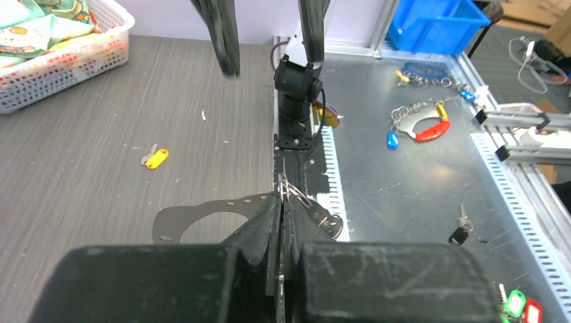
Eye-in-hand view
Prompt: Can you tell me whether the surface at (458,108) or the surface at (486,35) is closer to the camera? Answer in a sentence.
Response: Comparing how far the surface at (458,108) and the surface at (486,35) are from the camera, the nearer is the surface at (458,108).

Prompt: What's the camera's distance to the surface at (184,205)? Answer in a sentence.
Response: The z-distance from the camera to the surface at (184,205) is 0.501 metres.

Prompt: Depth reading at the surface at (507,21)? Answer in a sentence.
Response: The distance between the lens and the surface at (507,21) is 3.005 metres.

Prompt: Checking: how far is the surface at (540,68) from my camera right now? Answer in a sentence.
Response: From the lens, the surface at (540,68) is about 2.481 metres away.

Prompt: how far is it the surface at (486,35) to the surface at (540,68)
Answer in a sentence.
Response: The distance separating the surface at (486,35) and the surface at (540,68) is roughly 0.571 metres.

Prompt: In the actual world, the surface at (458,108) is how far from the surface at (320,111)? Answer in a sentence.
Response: Measured in 3D, the distance from the surface at (458,108) to the surface at (320,111) is 0.365 metres.

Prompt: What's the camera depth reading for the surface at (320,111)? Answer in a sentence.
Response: The surface at (320,111) sits 0.673 metres from the camera.

